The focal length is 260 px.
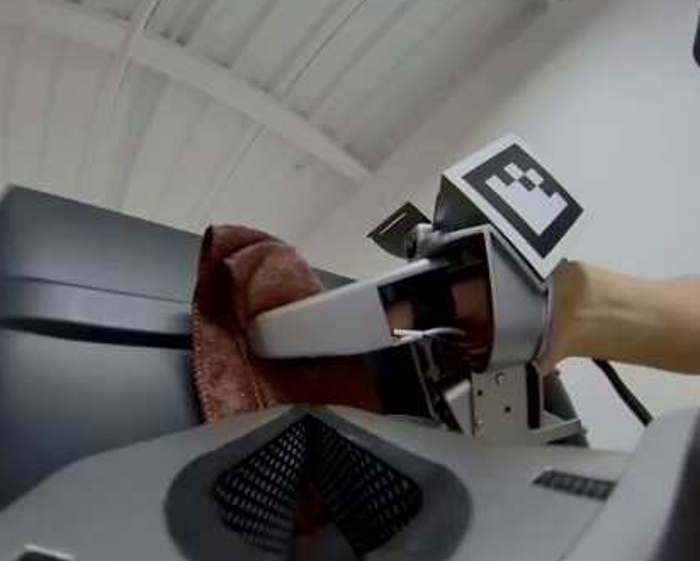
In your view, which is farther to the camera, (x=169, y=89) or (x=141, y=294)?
(x=169, y=89)

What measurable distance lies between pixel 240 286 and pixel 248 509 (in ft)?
0.346

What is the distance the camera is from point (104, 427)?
69 mm

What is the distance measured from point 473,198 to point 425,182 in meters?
1.360

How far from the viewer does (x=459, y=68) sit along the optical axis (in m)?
1.269

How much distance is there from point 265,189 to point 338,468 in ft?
5.476

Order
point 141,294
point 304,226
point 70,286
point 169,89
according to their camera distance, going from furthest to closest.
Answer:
point 304,226 → point 169,89 → point 141,294 → point 70,286

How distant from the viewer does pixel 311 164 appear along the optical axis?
1520mm

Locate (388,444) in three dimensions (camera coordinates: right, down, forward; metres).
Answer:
(0.015, 0.054, 0.078)

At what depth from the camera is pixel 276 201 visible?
1650 mm

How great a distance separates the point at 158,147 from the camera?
3.239ft

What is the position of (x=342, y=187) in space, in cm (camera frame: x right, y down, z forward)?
(-3.7, -62.1, 168.3)

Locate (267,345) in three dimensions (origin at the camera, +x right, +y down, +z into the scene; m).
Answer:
(-0.043, 0.035, 0.128)

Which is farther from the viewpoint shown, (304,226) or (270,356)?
(304,226)

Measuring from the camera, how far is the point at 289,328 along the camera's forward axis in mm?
128

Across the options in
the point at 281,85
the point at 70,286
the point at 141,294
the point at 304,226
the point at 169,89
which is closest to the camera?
the point at 70,286

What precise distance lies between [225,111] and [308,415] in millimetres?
1411

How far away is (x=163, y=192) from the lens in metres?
1.206

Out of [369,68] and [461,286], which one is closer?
[461,286]

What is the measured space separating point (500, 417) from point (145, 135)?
1.541m

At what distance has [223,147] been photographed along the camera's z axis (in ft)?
3.852

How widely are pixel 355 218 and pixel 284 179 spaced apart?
51.5 centimetres

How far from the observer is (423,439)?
0.080 metres
